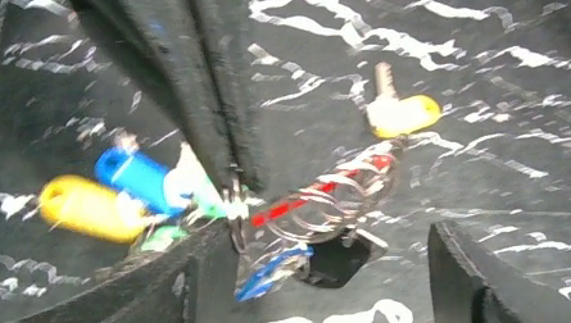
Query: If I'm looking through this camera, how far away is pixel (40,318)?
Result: It's about 8.7 cm away.
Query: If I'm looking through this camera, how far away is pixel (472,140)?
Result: It's about 34.9 cm away.
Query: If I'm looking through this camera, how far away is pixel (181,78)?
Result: It's about 13.7 cm away.
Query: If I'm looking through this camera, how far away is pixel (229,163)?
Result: It's about 14.9 cm away.
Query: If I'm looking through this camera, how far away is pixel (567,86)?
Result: It's about 38.9 cm away.
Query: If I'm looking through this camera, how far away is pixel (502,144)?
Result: It's about 35.2 cm away.
